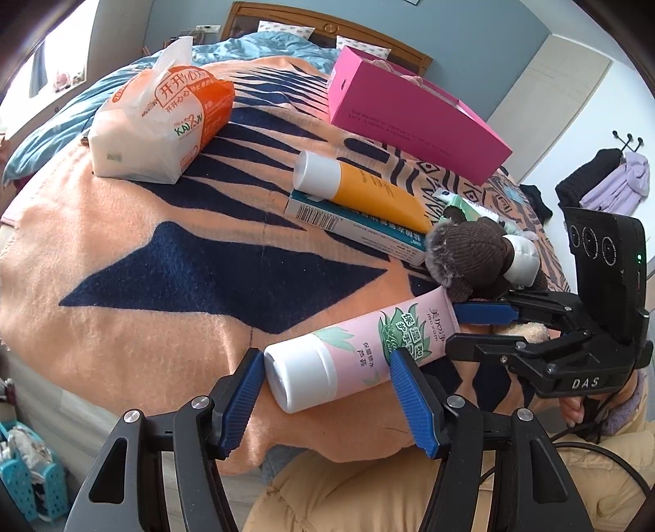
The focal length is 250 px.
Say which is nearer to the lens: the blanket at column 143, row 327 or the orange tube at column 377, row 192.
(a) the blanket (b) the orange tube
a
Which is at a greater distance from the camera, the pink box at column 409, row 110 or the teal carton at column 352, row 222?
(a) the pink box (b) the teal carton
a
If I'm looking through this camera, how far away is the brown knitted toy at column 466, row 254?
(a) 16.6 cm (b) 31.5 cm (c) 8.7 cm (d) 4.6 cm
a
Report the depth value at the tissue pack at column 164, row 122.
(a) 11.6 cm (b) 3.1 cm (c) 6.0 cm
a
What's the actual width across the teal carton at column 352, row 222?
2.2 cm
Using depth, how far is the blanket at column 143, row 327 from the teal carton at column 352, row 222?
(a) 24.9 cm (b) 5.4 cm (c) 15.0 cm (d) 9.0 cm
c
